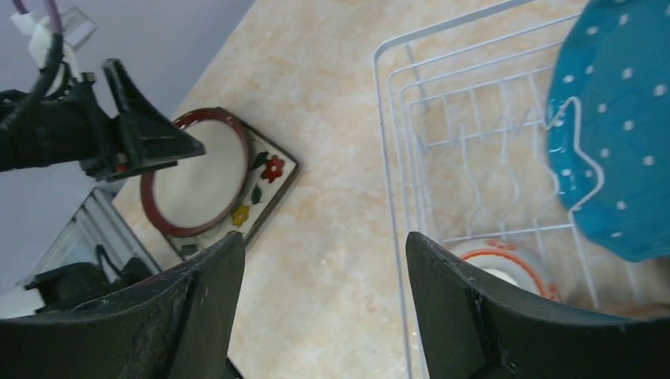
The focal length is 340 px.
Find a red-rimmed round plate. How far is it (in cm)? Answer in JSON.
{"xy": [191, 191], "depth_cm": 51.6}
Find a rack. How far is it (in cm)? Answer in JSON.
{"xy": [473, 181], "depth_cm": 37.9}
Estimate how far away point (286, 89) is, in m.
0.536
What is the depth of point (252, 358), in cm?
42.1
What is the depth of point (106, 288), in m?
0.410
